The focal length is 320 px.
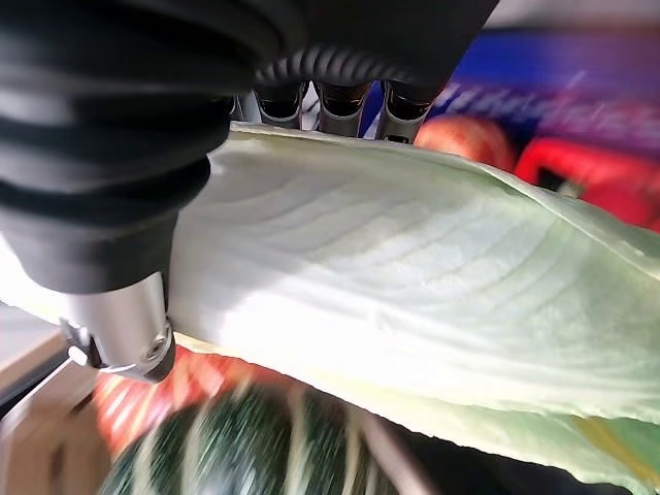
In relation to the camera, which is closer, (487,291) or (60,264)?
(60,264)

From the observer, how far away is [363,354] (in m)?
0.12

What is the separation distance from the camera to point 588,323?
0.12 m

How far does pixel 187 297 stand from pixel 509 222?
12.7 cm

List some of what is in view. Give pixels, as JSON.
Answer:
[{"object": "leaves", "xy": [411, 278]}]

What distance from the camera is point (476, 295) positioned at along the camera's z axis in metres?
0.12

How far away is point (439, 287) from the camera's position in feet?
0.39

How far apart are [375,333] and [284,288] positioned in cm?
3.7

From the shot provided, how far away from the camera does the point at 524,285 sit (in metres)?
0.12

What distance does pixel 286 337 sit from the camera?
12.0cm

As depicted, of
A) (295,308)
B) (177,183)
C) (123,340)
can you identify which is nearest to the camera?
(177,183)

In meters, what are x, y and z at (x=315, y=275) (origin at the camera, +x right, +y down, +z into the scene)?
(0.000, 0.005, 0.117)

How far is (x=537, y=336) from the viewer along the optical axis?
11.9cm

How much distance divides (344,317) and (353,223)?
35 mm

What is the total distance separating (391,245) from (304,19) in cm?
7.8

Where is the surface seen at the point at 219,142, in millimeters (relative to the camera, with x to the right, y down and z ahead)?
(-18, -23, 62)

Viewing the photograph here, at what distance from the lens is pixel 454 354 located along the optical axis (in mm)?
120

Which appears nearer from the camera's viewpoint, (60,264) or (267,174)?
(60,264)
